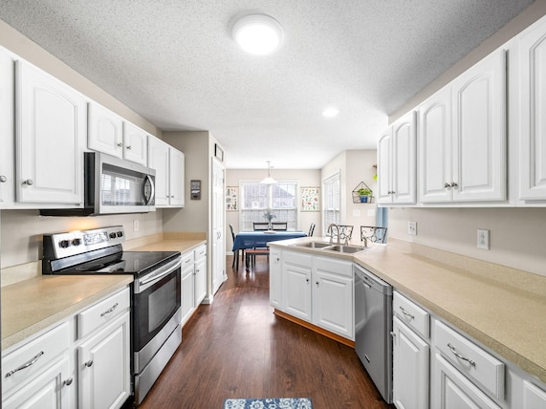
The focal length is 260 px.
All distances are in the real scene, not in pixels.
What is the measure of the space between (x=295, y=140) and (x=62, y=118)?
318 centimetres

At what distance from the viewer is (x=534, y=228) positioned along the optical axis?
1.33 m

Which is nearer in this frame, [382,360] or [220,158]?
[382,360]

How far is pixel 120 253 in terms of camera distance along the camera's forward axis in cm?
241

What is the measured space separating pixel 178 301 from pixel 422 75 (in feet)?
9.54

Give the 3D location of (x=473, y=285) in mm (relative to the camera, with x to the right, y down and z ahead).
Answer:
(1142, 459, 1435)

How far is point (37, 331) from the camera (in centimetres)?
103

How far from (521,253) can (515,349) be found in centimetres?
87

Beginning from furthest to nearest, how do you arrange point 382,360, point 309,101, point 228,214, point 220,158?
point 228,214 > point 220,158 > point 309,101 > point 382,360

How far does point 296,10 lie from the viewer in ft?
4.54

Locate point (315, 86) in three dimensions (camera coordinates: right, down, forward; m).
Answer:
(0.37, -1.05, 2.26)

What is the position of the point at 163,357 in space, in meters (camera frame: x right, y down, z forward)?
(-0.88, 1.23, 2.07)

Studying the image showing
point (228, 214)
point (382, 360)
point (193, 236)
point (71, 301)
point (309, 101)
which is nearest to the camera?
point (71, 301)

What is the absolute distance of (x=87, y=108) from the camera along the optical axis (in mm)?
1772

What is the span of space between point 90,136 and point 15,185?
63cm

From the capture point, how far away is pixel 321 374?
6.67 ft

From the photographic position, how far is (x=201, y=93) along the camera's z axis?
2.42 meters

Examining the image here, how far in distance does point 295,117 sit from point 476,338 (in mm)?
2679

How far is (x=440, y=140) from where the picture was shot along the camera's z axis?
163cm

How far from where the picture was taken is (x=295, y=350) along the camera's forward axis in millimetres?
2374

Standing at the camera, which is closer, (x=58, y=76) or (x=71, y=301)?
(x=71, y=301)

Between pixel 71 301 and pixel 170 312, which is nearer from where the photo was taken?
pixel 71 301

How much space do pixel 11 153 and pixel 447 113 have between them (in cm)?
237
